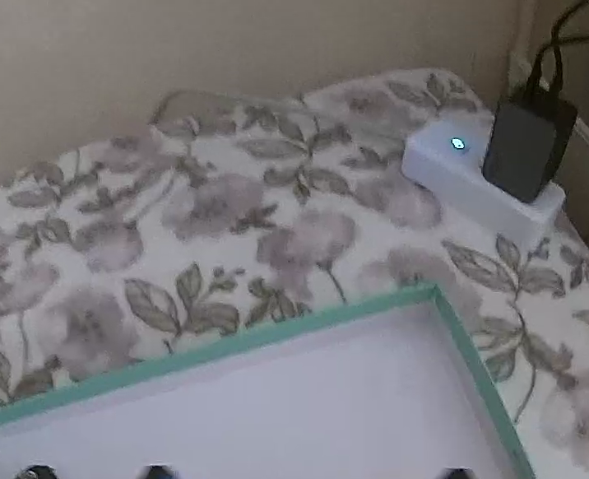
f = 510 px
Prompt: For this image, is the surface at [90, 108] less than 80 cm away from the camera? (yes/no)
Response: Yes.

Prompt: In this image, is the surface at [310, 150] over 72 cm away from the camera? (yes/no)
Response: No.

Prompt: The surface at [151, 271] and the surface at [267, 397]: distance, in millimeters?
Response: 129 mm.

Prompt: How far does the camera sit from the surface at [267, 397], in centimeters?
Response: 27 cm.

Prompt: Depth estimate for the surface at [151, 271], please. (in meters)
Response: 0.34 m.

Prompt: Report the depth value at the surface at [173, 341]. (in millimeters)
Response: 303 mm.

